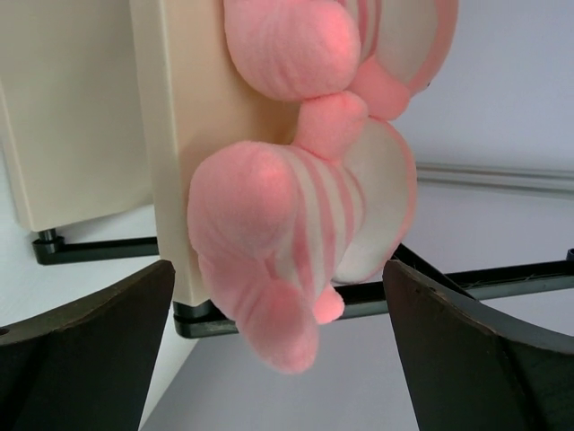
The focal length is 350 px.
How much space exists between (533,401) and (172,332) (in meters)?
0.485

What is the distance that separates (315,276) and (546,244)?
0.468m

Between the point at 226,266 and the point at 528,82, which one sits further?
the point at 528,82

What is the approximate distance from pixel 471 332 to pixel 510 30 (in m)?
0.501

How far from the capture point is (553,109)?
1.540 ft

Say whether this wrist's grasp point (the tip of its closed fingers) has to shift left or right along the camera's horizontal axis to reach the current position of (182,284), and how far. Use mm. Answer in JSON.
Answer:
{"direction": "left", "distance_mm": 53}

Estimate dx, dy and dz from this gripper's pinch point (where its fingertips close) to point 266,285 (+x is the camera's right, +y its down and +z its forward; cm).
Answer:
(-0.5, 0.8, 0.0)

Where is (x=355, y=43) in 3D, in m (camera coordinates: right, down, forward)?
(0.030, -0.076, 0.151)

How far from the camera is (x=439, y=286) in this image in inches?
4.33

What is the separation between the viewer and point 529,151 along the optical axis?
531 mm

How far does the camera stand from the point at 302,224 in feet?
0.497

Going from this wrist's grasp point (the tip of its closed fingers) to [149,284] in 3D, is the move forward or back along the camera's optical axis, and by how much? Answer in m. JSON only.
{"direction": "back", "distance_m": 0.029}

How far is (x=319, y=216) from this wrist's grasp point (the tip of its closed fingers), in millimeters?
30

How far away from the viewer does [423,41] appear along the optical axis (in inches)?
7.79

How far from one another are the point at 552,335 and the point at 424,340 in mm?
38

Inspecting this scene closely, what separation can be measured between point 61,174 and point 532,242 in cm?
58.1

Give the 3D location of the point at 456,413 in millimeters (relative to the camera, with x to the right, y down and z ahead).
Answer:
(43, 49, 88)

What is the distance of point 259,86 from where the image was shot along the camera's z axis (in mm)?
175

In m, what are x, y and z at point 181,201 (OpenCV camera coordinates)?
(-0.052, -0.008, 0.174)

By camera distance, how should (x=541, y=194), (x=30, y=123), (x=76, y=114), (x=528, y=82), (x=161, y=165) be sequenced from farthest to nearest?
(x=541, y=194) > (x=528, y=82) > (x=76, y=114) > (x=30, y=123) > (x=161, y=165)

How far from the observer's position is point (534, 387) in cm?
6.1

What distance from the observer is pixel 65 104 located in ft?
1.016

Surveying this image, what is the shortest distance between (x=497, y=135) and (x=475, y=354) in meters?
0.563

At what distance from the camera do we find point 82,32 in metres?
0.313

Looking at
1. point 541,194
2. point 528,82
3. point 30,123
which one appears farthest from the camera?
point 541,194

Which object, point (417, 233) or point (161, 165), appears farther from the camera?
point (417, 233)

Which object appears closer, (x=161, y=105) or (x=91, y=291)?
(x=161, y=105)
